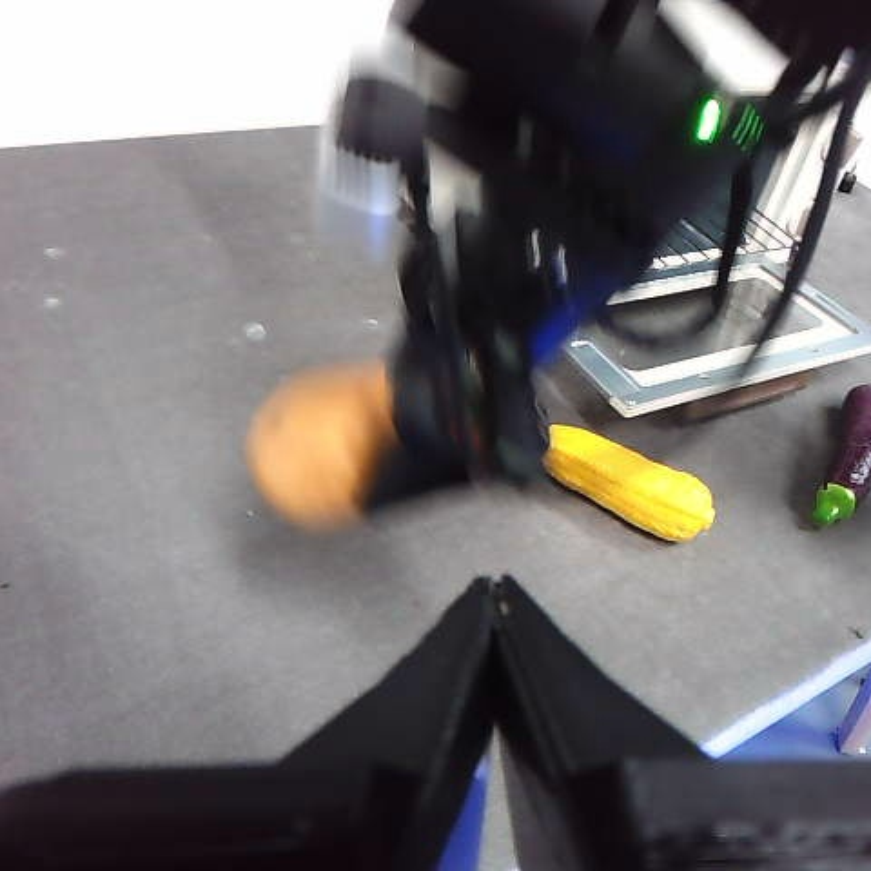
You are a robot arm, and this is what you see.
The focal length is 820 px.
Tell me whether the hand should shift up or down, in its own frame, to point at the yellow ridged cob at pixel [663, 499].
Down

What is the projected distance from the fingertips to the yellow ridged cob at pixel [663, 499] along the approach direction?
14.8 in

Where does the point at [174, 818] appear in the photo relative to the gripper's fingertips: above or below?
Below

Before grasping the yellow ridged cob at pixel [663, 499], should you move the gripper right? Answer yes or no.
Yes

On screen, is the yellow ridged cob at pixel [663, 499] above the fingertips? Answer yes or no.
Yes

